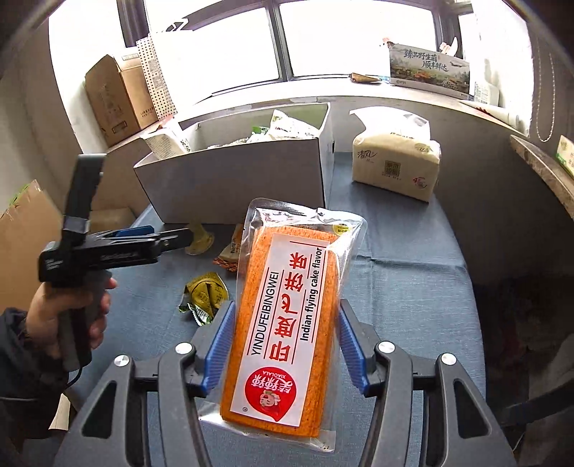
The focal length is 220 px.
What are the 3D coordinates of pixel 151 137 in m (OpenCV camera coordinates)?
(-0.209, -0.178, 0.274)

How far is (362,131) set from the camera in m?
0.389

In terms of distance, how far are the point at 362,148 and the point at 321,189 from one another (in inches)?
4.80

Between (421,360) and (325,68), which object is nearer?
(421,360)

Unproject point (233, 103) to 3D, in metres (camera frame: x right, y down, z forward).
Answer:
(-0.126, -0.369, 0.464)

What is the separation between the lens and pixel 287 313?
112mm

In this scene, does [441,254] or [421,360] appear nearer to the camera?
[421,360]

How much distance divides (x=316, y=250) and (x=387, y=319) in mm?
117

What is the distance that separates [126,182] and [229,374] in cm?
82.9

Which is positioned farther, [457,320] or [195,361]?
[457,320]

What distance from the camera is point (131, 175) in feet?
1.994

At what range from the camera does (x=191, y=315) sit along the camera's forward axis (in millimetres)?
224

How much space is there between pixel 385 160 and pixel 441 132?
217 mm

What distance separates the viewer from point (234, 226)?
0.315 meters

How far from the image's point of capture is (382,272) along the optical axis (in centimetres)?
22.0

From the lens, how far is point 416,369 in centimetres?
6.4

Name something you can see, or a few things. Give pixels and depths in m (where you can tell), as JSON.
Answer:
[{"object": "tissue pack", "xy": [396, 163], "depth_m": 0.273}, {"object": "orange flying-cake packet", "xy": [287, 305], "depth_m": 0.113}, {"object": "cardboard box", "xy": [115, 97]}, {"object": "printed carton", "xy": [429, 70]}]

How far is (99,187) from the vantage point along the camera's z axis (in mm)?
687
